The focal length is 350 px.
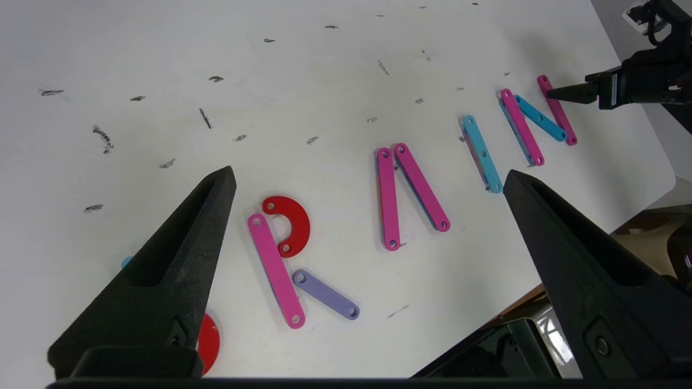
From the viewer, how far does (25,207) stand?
1.058ft

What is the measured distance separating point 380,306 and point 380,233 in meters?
0.09

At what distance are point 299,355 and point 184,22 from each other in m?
0.40

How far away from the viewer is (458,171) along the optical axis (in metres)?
0.49

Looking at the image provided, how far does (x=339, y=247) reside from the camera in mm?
413

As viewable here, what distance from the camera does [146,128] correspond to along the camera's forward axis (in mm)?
370

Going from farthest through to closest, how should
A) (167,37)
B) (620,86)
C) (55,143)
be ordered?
(620,86)
(167,37)
(55,143)

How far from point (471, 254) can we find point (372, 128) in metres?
0.22

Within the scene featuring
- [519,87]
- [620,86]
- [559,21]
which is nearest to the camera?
[620,86]

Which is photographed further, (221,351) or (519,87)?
(519,87)

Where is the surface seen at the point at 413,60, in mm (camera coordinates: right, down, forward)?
(103, -190, 505)

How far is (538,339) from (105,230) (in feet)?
2.00

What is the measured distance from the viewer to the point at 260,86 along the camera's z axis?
422 millimetres

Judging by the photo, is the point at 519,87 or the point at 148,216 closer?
the point at 148,216

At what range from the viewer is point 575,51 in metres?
0.63

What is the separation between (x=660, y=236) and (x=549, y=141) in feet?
2.51

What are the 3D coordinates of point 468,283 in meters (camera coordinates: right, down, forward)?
(0.168, 0.122, 0.462)

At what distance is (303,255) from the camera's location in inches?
15.66

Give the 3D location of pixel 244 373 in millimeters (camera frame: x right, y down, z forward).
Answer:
(-100, 186, 355)

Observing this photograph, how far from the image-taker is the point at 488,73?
0.55m

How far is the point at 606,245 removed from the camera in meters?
0.09

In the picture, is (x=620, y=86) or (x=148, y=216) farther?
(x=620, y=86)

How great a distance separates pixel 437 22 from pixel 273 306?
0.47 metres
